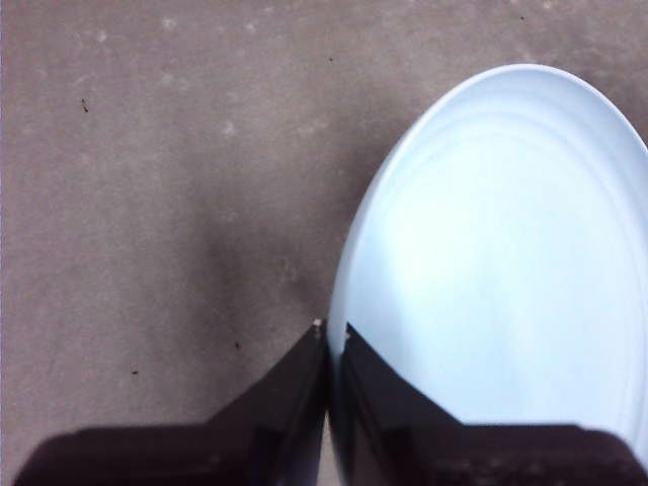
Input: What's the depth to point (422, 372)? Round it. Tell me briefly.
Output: Somewhere near 16 centimetres.
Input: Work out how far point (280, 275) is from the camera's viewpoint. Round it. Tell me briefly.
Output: Around 37 centimetres.
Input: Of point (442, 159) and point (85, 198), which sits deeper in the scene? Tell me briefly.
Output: Point (85, 198).
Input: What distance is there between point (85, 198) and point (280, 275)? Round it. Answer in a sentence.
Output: I get 18 centimetres.
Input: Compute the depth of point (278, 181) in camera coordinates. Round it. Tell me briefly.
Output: Maybe 41 centimetres.
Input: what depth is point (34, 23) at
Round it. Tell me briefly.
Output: Somewhere near 46 centimetres.
